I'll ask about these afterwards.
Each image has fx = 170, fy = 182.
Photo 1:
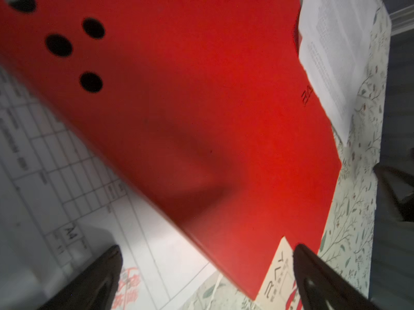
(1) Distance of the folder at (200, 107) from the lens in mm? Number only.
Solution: 110
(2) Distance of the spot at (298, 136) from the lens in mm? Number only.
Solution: 187
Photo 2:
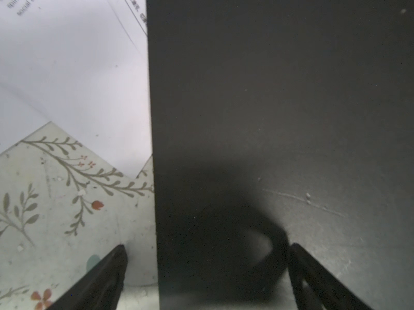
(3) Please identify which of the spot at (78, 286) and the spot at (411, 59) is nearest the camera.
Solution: spot at (78, 286)
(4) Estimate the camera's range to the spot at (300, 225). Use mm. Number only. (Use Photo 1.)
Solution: 200
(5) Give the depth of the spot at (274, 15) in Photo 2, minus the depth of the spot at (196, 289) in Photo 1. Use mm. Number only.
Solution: -32
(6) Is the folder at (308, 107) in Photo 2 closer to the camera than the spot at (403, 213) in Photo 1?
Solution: Yep
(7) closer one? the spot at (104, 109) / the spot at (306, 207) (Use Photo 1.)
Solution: spot at (104, 109)
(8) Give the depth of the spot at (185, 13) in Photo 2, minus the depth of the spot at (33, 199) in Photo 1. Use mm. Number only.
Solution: 21
